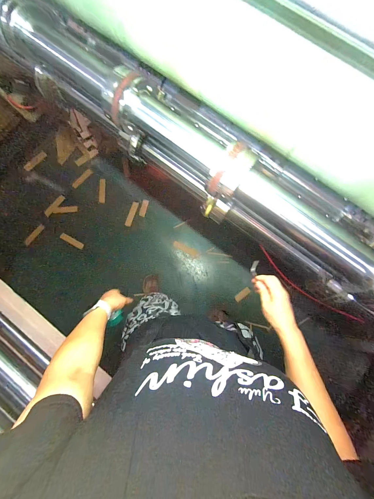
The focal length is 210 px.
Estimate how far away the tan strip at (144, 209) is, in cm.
151.1
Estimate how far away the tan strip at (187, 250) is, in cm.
147.2
